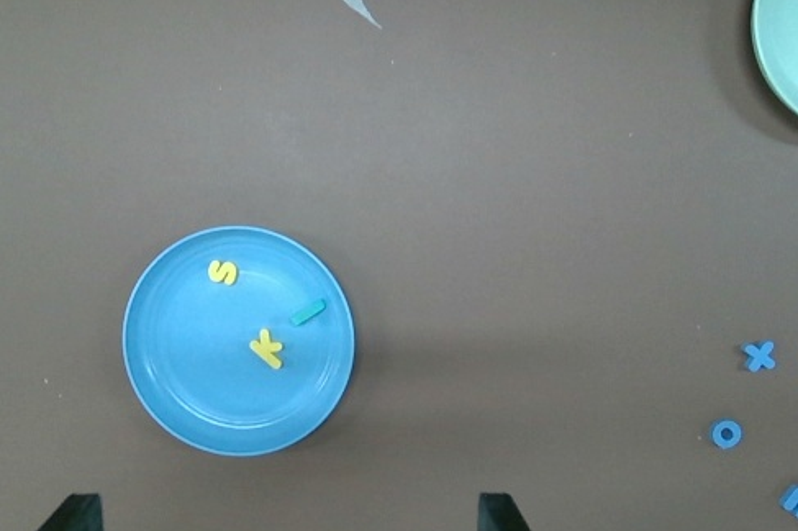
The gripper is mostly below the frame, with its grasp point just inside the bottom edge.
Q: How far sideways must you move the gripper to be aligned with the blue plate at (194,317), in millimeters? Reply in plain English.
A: The left-right offset of the blue plate at (194,317) with respect to the end effector is 111 mm to the left.
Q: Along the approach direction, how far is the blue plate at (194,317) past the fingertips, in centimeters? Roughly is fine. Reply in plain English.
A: Looking down the gripper's axis, the fingertips are behind the blue plate at (194,317) by 39 cm.
